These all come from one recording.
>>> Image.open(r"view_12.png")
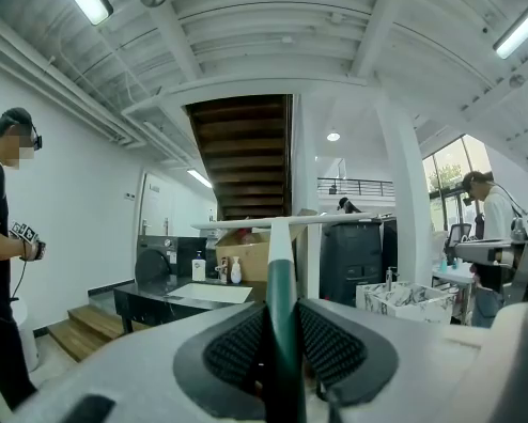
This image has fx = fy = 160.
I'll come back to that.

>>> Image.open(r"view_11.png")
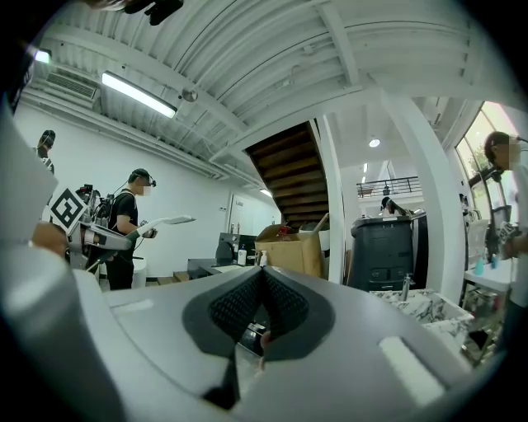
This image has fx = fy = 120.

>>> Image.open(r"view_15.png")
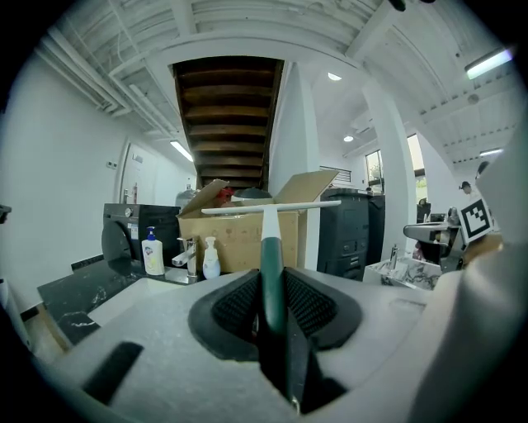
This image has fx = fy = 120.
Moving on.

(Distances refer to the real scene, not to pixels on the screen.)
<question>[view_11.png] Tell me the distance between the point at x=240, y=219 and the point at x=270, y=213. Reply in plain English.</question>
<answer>Close to 157.2 cm.</answer>
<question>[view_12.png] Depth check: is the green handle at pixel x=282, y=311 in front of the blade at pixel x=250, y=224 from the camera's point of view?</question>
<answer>yep</answer>
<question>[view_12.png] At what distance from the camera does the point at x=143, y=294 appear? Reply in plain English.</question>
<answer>Roughly 64.4 cm from the viewpoint.</answer>
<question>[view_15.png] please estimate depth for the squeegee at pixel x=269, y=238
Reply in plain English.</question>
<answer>11.9 cm, roughly.</answer>
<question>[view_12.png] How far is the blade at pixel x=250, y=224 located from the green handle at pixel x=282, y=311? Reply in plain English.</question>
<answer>Just about 9.7 cm.</answer>
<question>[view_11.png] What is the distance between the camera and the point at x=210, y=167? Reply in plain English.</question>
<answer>259.9 cm from the camera.</answer>
